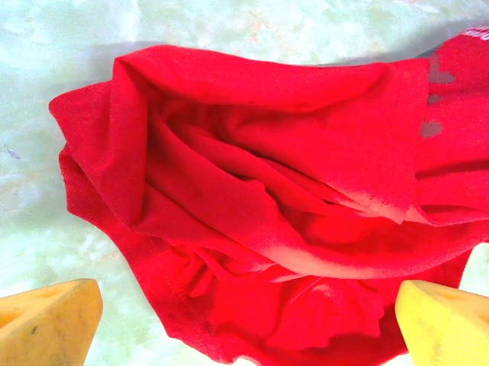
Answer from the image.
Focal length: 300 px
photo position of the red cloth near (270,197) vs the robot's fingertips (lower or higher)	higher
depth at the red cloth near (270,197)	0.18 m
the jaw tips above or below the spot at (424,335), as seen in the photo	above
